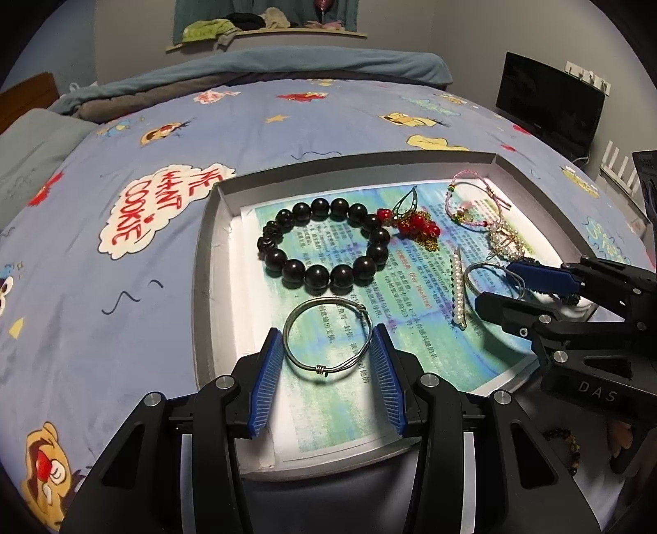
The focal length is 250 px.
The 3D distance between the blue cartoon-print bedspread at 123,247 and the shallow grey tray at 203,263 comes to 114 mm.
The 3D distance between point 428,268 and the pearl pin at 457,292 comes to 27 mm.
The 3D distance between point 145,378 and the red bead charm at 414,224 comes to 204 mm.
The 3D distance between point 194,119 and point 202,249 comes to 462 mm.
